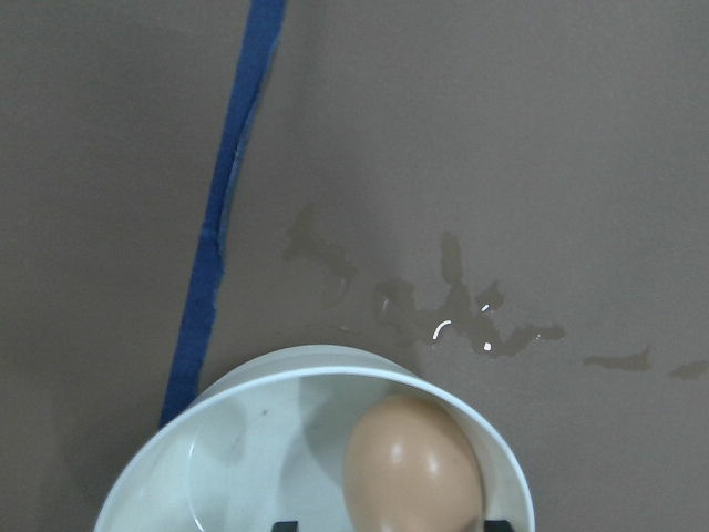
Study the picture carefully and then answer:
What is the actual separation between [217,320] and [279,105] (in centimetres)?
7.3

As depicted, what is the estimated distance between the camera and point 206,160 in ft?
0.526

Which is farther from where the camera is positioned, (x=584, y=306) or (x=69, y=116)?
(x=584, y=306)

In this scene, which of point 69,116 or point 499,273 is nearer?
point 69,116

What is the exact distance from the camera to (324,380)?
0.178 meters

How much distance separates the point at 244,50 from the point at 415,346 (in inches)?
4.41

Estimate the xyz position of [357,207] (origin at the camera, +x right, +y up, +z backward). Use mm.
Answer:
(1, 20, -170)

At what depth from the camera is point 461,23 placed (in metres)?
0.162

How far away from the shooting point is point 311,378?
178 mm

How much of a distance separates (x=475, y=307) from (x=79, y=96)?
0.472 ft

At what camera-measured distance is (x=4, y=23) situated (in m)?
0.145

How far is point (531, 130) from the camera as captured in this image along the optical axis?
6.78 inches

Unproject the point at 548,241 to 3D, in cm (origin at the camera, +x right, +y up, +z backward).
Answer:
(6.8, 1.0, -18.2)

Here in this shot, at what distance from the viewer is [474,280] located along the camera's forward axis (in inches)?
7.14

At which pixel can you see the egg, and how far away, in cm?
[412,467], 15.1 cm

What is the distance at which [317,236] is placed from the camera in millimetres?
170

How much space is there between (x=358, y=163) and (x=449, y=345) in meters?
0.072
